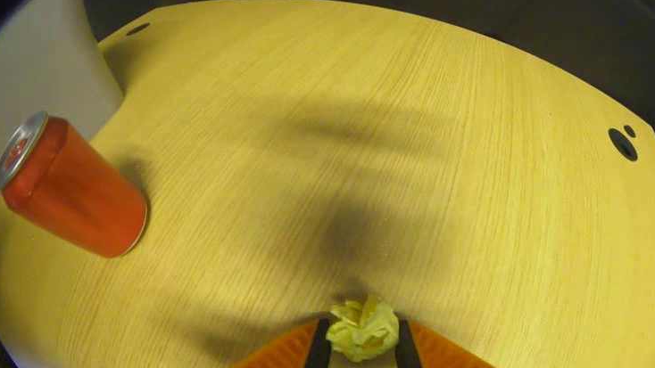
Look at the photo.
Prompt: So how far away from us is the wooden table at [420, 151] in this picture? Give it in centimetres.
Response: The wooden table at [420, 151] sits about 19.2 centimetres away.

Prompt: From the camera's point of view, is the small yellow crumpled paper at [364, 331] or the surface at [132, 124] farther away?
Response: That would be the surface at [132, 124].

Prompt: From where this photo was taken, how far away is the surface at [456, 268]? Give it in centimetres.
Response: Looks like 14.5 centimetres.

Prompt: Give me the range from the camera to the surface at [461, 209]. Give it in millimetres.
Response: About 166 millimetres from the camera.

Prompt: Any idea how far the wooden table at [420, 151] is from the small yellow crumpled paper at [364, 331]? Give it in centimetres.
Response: Close to 14.0 centimetres.

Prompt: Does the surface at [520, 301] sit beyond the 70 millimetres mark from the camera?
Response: Yes

